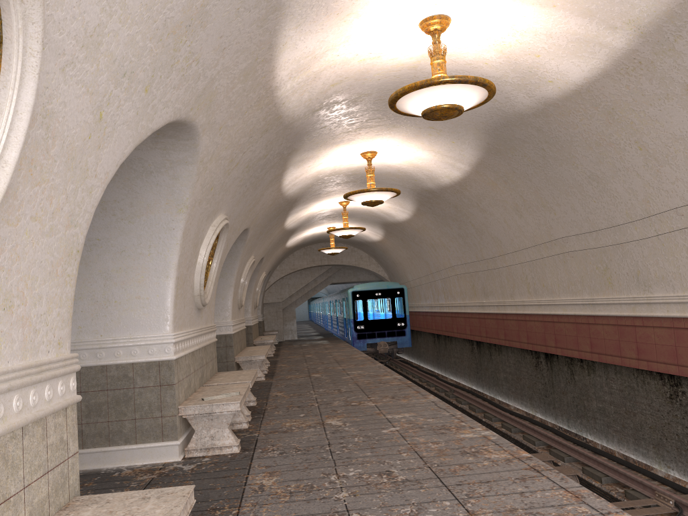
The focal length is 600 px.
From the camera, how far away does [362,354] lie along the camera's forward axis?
16.3m

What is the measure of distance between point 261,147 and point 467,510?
470 centimetres

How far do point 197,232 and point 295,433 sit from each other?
8.11ft

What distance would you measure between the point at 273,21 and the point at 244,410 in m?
4.96

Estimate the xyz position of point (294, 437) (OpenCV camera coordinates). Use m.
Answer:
(-0.53, 1.94, 6.45)

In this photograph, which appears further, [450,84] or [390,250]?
[390,250]

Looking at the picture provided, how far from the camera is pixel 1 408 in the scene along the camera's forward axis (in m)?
2.36

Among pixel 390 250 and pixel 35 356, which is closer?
pixel 35 356

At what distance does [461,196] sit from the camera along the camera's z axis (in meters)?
11.6

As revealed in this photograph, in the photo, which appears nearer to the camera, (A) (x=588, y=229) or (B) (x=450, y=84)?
(B) (x=450, y=84)

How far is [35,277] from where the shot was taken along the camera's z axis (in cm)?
269

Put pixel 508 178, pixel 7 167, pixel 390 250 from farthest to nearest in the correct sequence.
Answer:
pixel 390 250 → pixel 508 178 → pixel 7 167

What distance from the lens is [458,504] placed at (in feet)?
13.1

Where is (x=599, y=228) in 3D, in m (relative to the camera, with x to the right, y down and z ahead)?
(3.47, -0.41, 8.08)

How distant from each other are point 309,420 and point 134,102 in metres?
4.94

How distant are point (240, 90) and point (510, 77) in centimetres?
333

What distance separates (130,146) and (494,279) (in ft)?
33.6

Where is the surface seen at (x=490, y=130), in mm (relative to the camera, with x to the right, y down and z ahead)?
(2052, -1788, 8366)

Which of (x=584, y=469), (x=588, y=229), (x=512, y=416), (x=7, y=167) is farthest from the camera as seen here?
(x=512, y=416)

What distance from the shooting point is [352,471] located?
196 inches

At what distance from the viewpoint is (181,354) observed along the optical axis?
6163mm

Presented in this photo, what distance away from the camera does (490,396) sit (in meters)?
13.8

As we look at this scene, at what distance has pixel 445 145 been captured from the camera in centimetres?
958
